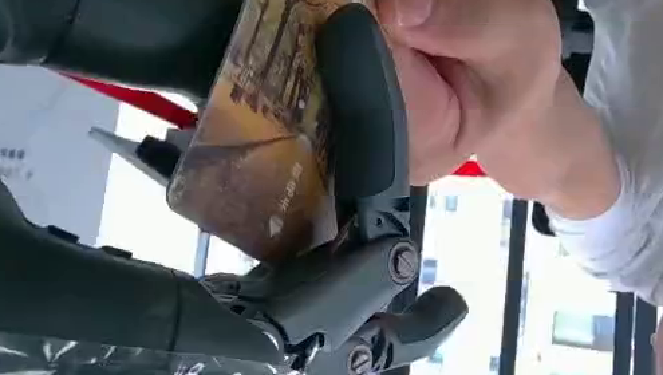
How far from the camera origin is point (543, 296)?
3.31m

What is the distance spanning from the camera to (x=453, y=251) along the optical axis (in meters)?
3.45

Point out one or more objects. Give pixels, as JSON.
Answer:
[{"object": "card", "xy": [280, 87]}]

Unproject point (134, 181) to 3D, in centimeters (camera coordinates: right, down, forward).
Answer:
(-101.2, -3.5, 304.0)

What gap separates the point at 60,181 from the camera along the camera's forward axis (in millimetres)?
2858

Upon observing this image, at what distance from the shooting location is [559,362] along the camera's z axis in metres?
3.27

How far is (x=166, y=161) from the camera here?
3.699 feet

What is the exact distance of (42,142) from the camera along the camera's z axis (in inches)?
114.46

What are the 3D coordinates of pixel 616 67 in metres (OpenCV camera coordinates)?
(0.398, -0.167, 0.779)

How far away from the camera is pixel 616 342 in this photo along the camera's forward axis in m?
3.21

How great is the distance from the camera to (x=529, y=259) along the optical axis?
334.0cm
